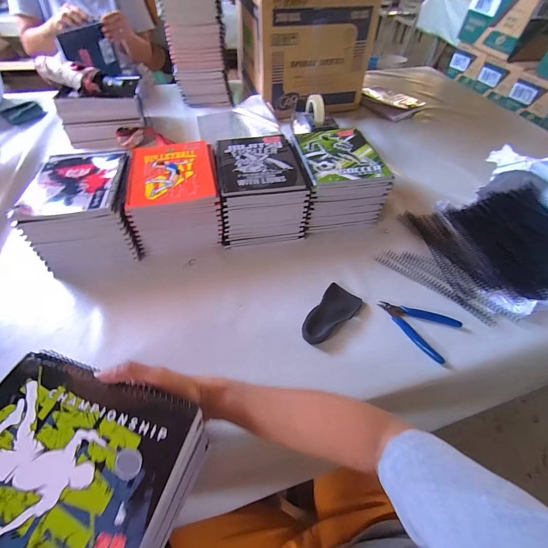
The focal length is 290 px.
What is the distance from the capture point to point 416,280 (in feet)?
1.691

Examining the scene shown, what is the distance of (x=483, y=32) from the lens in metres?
1.484

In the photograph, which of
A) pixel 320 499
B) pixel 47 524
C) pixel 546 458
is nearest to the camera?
pixel 47 524

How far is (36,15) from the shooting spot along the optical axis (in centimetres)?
93.7

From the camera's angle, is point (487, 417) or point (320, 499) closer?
point (320, 499)

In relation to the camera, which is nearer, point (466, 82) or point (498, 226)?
point (498, 226)

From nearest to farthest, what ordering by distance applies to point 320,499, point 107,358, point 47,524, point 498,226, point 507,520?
point 507,520
point 47,524
point 107,358
point 320,499
point 498,226

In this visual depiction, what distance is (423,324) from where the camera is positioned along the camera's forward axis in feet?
1.510

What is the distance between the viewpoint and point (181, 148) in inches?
22.98

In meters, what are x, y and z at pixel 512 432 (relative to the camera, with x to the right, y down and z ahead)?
(0.895, 0.594, 1.083)

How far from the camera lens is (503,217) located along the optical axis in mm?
568

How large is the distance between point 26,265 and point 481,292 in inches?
32.83

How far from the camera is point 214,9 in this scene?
30.60 inches

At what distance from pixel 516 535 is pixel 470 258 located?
479 mm

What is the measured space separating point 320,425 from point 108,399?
0.705 ft

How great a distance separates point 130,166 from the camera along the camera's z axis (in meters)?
0.536

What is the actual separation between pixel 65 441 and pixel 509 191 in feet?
2.626

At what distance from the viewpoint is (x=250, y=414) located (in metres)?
0.310

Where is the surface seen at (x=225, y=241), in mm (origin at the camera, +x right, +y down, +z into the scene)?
(-96, -63, 566)

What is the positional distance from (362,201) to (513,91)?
5.095 ft

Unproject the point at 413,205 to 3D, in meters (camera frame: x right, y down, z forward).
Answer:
(0.309, -0.153, 0.641)

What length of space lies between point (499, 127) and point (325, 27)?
638mm

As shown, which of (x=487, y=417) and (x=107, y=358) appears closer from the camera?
(x=107, y=358)
